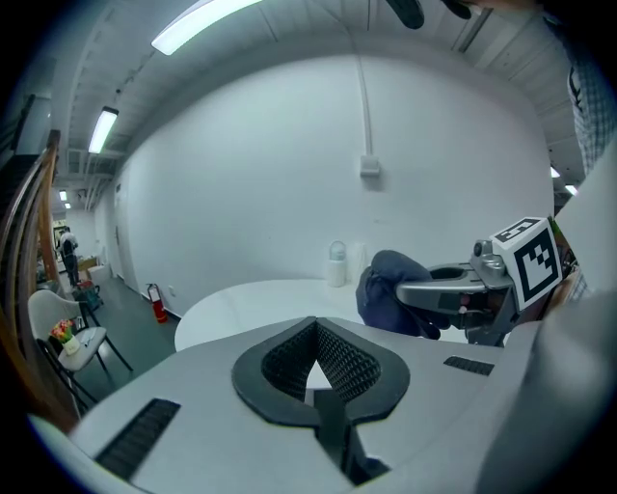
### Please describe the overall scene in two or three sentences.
The view is a wide-angle image of an indoor space with a plain white wall, a rounded white table and long ceiling lights. A black gripper with textured inner surfaces occupies the foreground, and another gripping device bearing a marker cube holds a dark item at the right. To the left, a chair with a colourful bunch of flowers on it and a red fire extinguisher are visible.

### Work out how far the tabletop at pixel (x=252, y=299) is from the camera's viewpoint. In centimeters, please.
Close to 56.0 centimetres.

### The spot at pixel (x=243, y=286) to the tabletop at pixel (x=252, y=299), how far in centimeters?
Roughly 14.9 centimetres.

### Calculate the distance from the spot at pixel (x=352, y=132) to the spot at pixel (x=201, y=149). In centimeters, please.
Around 103.5 centimetres.

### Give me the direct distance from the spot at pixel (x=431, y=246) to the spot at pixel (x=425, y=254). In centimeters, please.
Around 5.1 centimetres, point to point.

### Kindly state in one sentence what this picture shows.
The picture shows a gripper's view of a white table in a white-walled room, with a second gripping device holding a dark, soft-looking item.

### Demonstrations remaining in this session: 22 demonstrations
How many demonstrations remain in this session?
22 demonstrations

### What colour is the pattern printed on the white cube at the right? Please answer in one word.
Black

